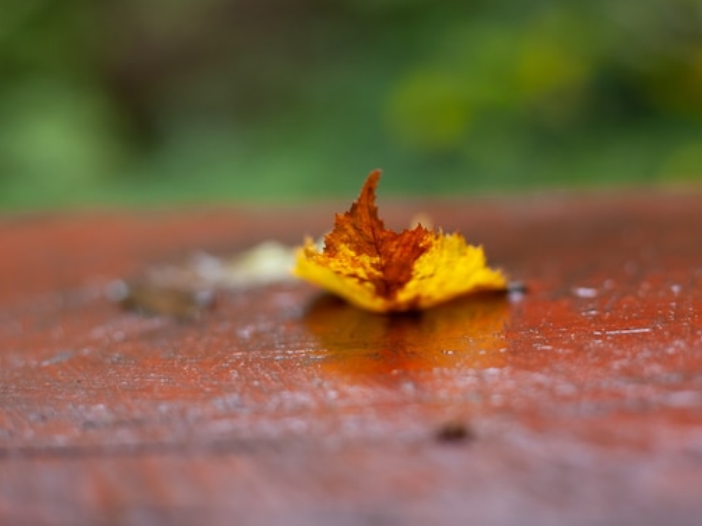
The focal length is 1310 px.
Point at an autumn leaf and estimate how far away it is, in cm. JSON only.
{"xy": [392, 262], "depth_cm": 27.4}
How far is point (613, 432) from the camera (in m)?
0.208
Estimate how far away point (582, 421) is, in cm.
21.2
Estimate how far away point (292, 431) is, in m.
0.218
